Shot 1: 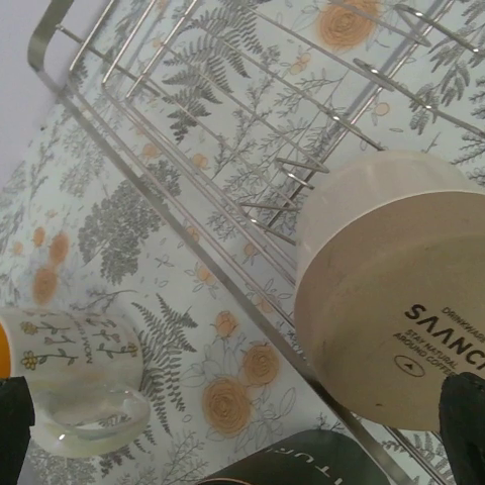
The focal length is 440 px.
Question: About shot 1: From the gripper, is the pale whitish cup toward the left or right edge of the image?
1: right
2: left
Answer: 1: right

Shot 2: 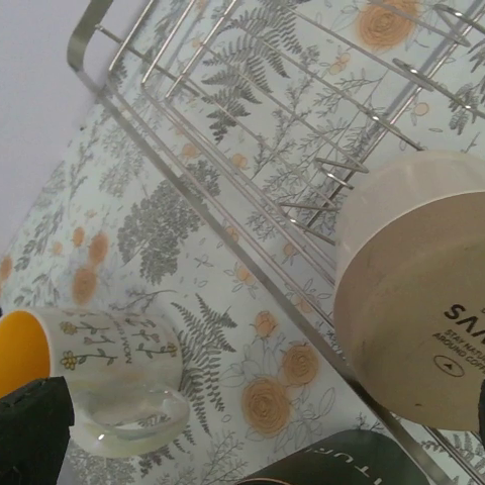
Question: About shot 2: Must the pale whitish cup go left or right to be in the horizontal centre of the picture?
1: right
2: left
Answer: 2: left

